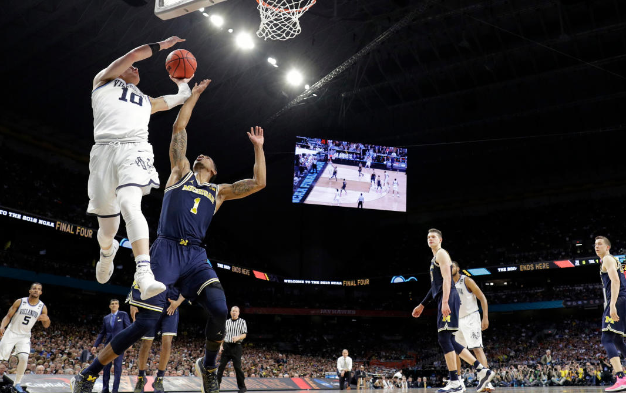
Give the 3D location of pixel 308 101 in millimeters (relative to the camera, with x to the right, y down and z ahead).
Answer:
(-193, -4305, 24128)

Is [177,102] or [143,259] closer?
[143,259]

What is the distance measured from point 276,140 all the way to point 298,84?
22.8ft

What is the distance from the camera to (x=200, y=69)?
67.7ft

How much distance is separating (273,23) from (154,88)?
445 inches

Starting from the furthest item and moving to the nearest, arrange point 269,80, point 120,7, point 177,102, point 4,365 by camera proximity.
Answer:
point 269,80 > point 120,7 > point 4,365 > point 177,102

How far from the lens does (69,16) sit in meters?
17.1

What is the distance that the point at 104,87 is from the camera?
4.20 m

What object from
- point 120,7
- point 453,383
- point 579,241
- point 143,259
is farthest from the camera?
point 579,241

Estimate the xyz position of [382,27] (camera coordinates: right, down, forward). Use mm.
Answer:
(2715, -6591, 20681)

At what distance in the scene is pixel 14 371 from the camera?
1319 cm

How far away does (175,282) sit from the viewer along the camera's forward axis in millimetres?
4235

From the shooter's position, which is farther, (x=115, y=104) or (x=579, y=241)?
(x=579, y=241)

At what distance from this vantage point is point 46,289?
2400 cm

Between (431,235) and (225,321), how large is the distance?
3.41 m

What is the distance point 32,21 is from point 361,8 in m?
11.1

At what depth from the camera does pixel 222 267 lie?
87.5 ft

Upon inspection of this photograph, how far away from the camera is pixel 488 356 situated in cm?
2919

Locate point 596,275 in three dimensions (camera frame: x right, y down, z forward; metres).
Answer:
(16.19, 4.52, 29.85)

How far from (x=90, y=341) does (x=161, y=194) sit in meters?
9.98

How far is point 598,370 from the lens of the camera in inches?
685

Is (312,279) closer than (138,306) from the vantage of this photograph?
No

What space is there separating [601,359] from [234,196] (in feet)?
61.1
